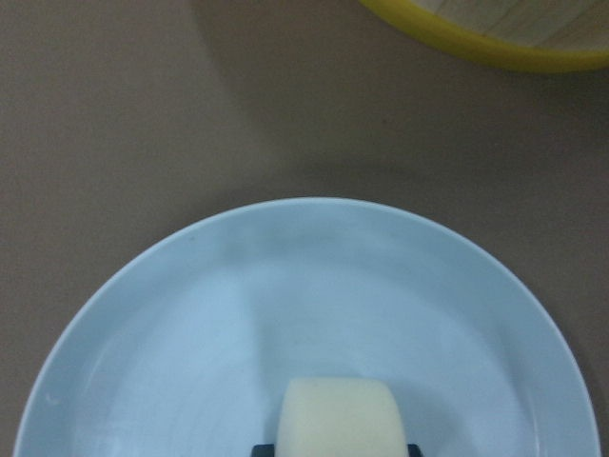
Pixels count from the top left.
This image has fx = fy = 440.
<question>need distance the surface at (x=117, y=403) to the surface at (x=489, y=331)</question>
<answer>Just about 12.9 centimeters.</answer>
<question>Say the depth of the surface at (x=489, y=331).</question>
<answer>Its depth is about 15.3 centimeters.</answer>
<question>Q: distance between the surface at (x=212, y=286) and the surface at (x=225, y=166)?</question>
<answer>Somewhere around 4.2 centimeters.</answer>
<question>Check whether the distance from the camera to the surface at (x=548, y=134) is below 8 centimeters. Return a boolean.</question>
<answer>False</answer>
